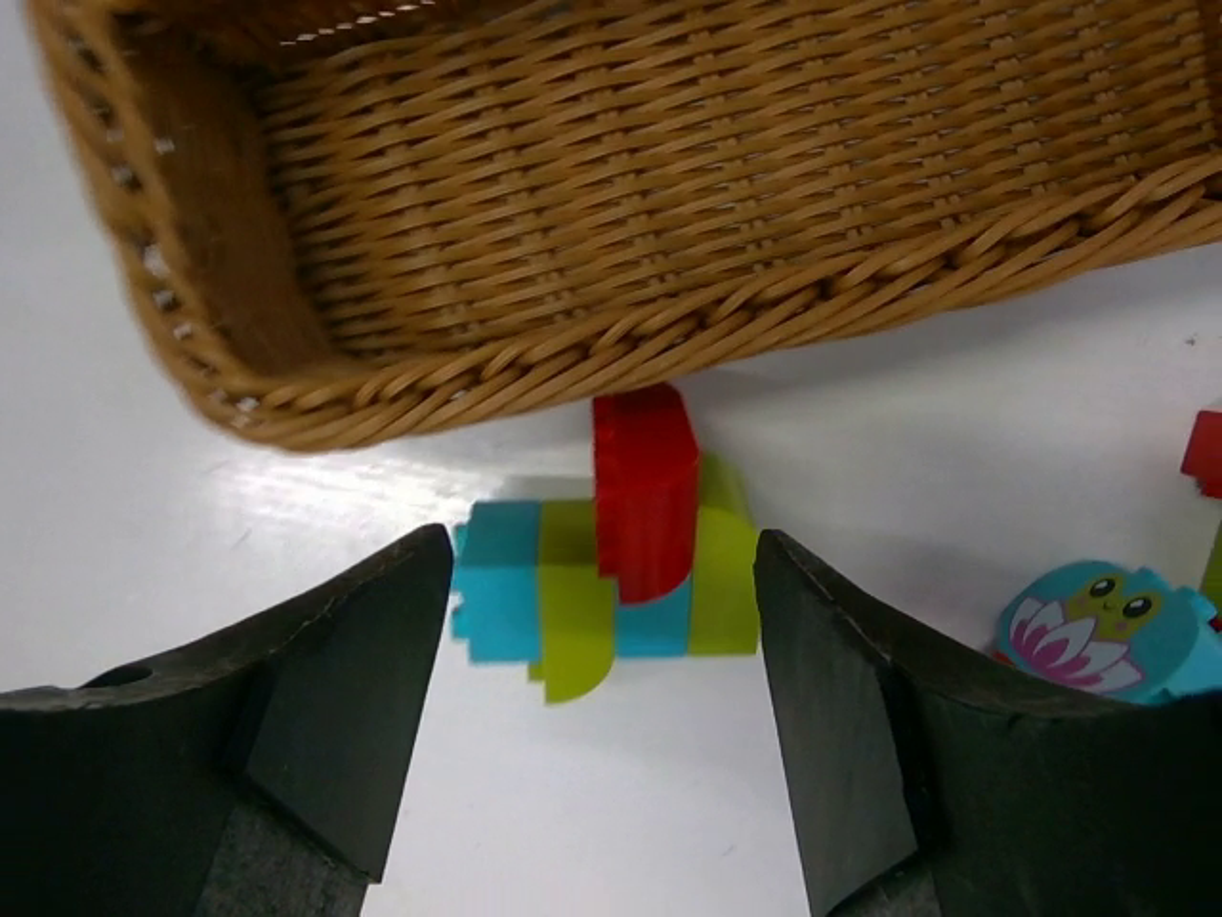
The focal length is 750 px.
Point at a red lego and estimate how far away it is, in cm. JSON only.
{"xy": [646, 453], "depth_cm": 17.3}
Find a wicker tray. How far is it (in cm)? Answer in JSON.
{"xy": [396, 220], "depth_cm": 21.0}
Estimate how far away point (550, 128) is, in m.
0.204
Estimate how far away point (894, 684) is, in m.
0.075
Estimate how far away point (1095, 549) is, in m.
0.223
